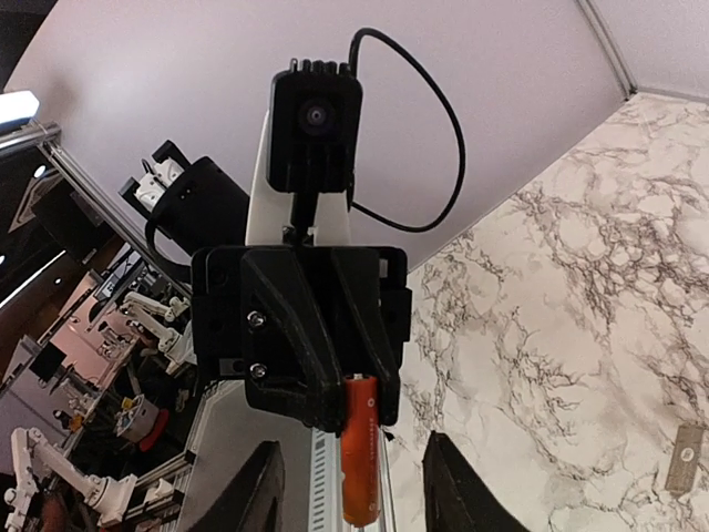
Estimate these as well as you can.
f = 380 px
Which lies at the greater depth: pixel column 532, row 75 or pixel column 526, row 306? Pixel column 532, row 75.
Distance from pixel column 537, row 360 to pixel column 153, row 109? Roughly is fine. 29 in.
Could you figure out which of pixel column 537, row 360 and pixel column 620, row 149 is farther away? Pixel column 620, row 149.
